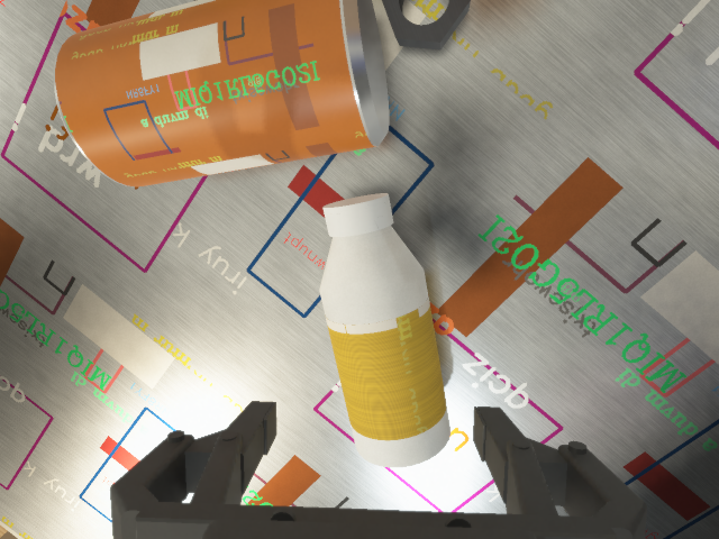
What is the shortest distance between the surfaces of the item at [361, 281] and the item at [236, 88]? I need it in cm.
2
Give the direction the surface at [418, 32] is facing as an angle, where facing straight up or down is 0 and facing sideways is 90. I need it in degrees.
0
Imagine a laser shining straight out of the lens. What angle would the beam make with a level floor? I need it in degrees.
70
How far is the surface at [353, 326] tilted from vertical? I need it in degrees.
75
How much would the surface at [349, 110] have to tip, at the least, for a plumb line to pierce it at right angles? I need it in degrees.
37
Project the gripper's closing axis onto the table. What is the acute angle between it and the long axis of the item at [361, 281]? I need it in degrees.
79
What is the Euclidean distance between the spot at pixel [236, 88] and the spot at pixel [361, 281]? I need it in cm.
9
